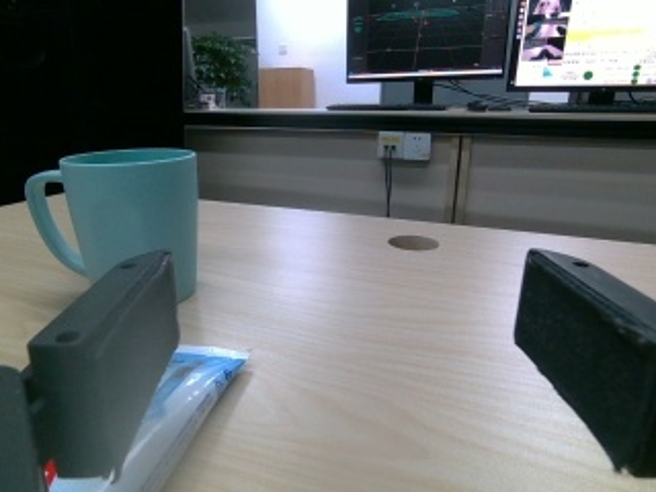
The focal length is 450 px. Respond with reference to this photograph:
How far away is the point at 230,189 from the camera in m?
1.740

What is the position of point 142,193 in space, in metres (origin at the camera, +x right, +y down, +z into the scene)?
(-0.112, -0.032, 0.264)

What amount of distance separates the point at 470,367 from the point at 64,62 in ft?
4.218

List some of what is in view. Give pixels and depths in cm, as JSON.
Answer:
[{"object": "mug", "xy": [130, 216], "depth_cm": 26.7}, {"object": "tube", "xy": [183, 394], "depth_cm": 18.7}]

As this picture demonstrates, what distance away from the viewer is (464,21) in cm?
159.3

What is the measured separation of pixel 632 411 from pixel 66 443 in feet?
0.281

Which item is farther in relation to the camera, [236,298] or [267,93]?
[267,93]

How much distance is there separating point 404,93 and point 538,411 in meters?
1.829

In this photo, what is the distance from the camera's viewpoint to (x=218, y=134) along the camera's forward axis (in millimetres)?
1679

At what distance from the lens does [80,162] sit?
0.301 meters

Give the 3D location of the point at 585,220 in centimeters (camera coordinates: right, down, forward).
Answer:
(77.5, -7.8, 137.4)

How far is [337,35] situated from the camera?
414.1cm

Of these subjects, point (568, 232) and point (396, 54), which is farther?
point (396, 54)

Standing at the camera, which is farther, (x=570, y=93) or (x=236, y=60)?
(x=236, y=60)

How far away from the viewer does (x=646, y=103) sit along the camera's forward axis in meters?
1.371

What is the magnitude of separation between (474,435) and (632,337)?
0.464ft

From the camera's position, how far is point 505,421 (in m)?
0.201

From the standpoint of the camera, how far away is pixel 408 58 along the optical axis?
1.698 meters
